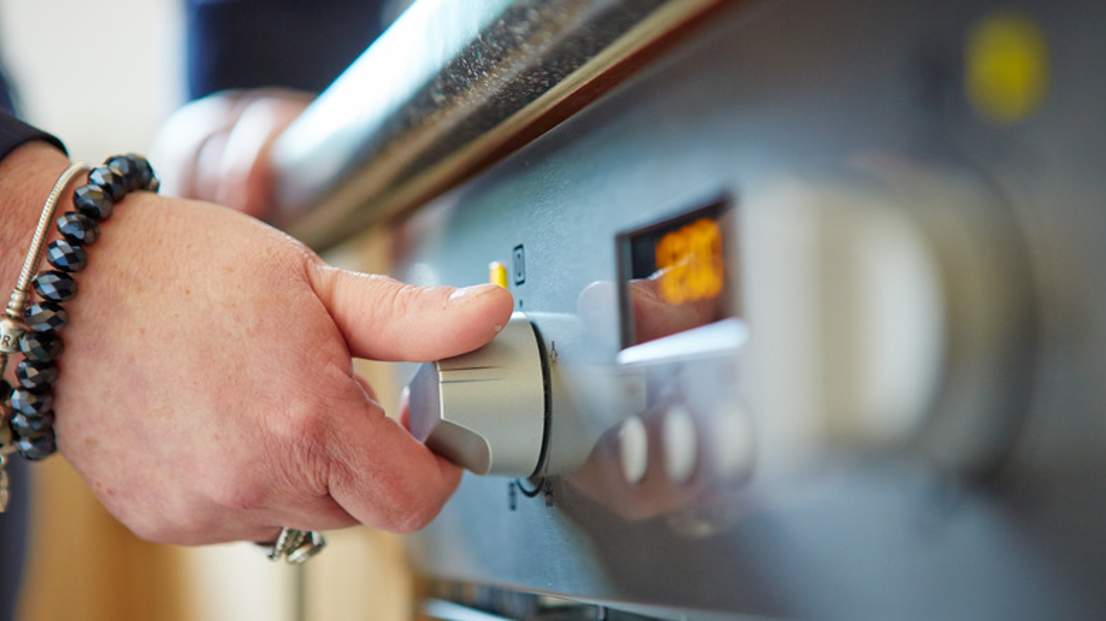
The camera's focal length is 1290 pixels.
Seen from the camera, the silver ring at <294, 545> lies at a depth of 45.5 cm.
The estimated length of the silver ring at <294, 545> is 2.4 cm.
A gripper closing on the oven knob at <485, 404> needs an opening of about 4.2 cm.
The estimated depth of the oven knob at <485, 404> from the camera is 34.7 cm.
